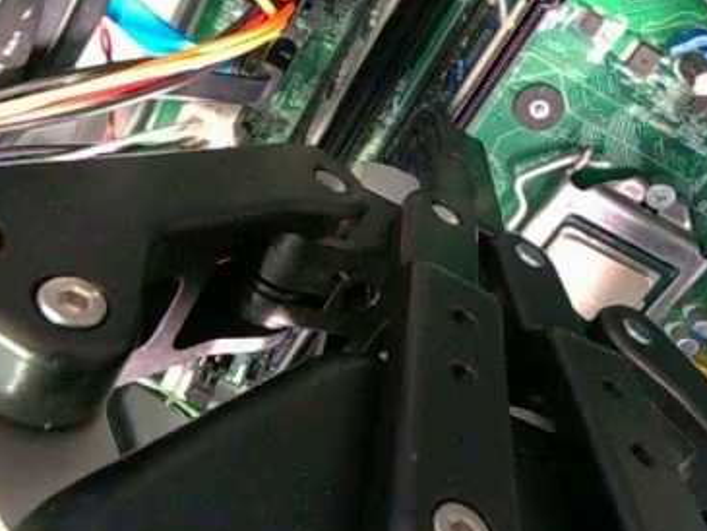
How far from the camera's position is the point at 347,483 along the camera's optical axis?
7.3 centimetres

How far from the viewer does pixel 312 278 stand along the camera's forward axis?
11.2 centimetres

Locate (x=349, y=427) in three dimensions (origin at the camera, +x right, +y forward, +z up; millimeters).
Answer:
(0, 79, -16)

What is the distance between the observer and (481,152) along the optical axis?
0.16 metres

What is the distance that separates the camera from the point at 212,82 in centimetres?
14.6

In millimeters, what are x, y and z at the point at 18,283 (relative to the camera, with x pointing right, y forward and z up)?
(-31, 72, -2)

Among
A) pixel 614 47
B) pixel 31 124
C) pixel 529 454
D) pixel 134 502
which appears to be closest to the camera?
pixel 134 502

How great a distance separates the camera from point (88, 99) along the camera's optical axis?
13.7cm

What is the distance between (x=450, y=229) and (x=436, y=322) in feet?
0.10

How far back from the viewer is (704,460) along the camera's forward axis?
0.339ft

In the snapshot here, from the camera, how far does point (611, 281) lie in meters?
0.20

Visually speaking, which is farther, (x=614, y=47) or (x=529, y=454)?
(x=614, y=47)

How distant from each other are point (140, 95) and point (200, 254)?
0.175ft

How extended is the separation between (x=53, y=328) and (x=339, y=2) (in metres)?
0.12

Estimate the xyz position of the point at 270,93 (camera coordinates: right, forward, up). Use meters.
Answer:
(-0.017, 0.160, 0.036)

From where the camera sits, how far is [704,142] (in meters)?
0.18

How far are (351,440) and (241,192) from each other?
0.131ft

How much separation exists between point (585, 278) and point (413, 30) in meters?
0.08

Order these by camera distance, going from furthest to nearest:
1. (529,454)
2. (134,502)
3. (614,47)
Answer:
(614,47)
(529,454)
(134,502)

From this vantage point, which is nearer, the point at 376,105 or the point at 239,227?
the point at 239,227

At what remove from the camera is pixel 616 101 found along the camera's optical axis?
176 mm

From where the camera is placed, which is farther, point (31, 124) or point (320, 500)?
point (31, 124)

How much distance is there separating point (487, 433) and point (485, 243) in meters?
0.06
